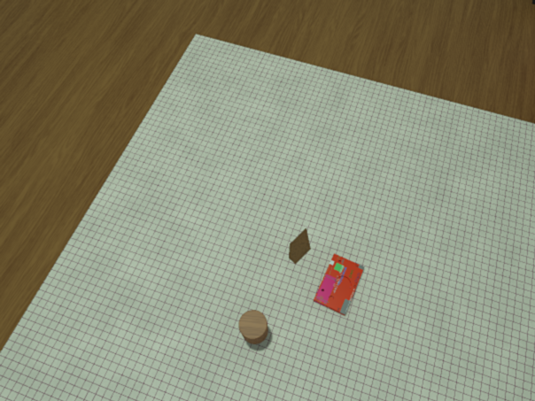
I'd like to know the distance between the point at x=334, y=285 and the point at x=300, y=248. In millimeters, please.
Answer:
87 mm.
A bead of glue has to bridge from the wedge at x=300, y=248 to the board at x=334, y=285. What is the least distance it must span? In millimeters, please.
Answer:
42 mm.
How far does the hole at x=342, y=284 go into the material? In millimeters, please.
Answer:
4 mm.
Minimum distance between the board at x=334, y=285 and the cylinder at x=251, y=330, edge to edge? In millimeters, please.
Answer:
89 mm.
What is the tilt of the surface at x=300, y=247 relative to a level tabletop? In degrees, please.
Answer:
77°.
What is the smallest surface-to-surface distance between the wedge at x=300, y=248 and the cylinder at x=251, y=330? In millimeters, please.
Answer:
114 mm.
